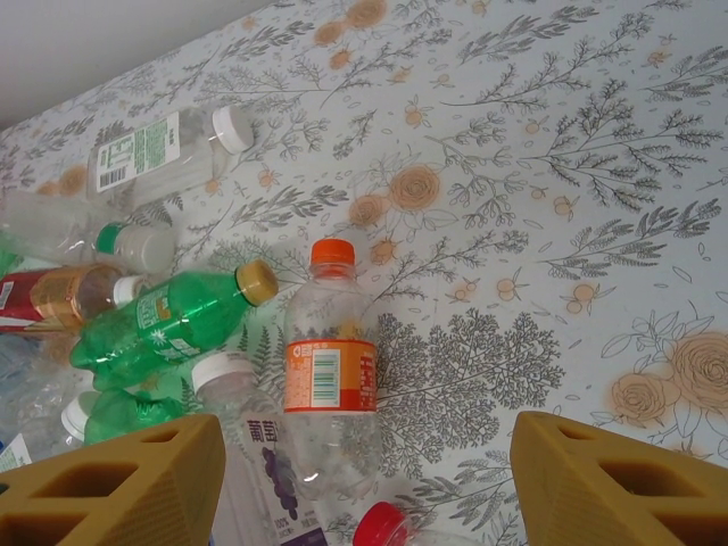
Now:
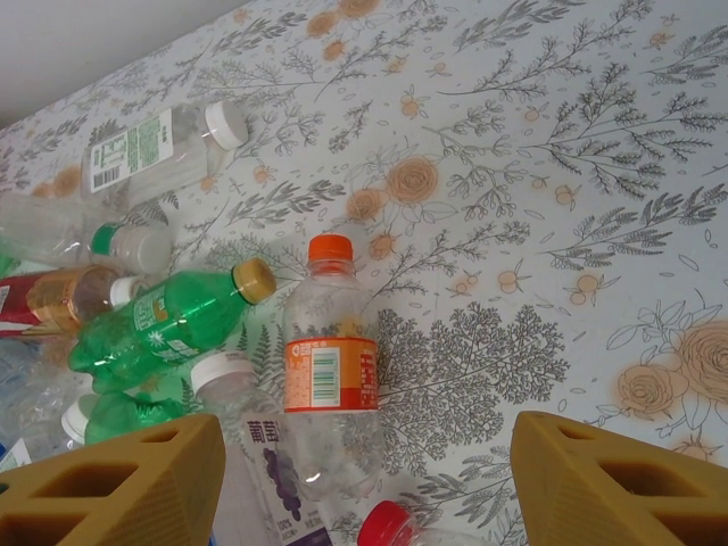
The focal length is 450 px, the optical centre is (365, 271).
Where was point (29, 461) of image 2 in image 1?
[27, 457]
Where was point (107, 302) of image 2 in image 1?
[110, 300]
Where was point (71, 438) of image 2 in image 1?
[70, 434]
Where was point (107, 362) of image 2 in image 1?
[109, 359]
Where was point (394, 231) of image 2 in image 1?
[395, 237]
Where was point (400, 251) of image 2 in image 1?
[401, 257]
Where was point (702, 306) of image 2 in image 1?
[695, 317]
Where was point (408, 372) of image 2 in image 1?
[407, 376]
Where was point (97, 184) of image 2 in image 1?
[103, 184]
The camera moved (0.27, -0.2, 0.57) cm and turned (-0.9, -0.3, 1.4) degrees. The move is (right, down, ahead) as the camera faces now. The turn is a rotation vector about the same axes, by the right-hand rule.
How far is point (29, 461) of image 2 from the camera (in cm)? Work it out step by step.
In image 1: (27, 457)
Lens distortion: small
Corrected for the turn = (27, 457) rotated by (0.9, 0.3, -1.4) degrees = (37, 456)
Parallax in x = 37 - 29 = 8 px, too small to triangulate
Depth ≈ 32.9 cm
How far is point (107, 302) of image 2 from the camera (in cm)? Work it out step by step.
In image 1: (110, 300)
Lens distortion: small
Corrected for the turn = (110, 300) rotated by (0.9, 0.3, -1.4) degrees = (114, 299)
Parallax in x = 114 - 107 = 7 px, too small to triangulate
Depth ≈ 35.7 cm
